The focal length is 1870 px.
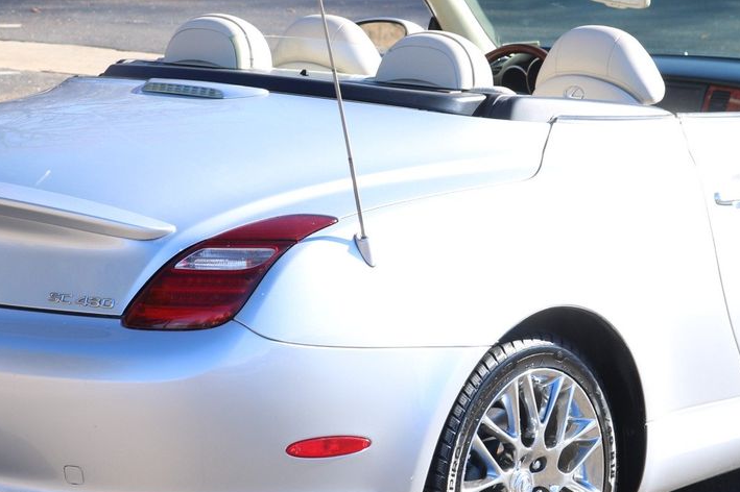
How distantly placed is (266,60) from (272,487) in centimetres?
159

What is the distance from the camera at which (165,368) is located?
3.55 metres

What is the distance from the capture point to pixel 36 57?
12.6 metres

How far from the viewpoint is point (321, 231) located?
3.70 m

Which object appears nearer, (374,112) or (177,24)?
(374,112)

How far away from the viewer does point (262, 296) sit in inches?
142

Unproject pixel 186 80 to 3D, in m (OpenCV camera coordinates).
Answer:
(-0.46, -0.42, 4.75)

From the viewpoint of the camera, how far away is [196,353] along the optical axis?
3.56m

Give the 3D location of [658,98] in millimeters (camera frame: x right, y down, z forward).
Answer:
(704, -361, 4559)

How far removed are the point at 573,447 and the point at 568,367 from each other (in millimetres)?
206

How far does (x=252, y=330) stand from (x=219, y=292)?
4.2 inches

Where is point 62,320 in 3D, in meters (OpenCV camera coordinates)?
(-0.60, 0.15, 3.67)

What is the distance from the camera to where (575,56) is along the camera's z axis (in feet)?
15.3

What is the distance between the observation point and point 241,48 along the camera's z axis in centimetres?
486

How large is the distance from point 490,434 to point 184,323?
0.75 metres

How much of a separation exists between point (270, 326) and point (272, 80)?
3.84 feet

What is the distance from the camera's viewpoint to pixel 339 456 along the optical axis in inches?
144

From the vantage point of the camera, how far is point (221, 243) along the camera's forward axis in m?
3.66

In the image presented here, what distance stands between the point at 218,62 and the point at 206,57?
0.05 metres
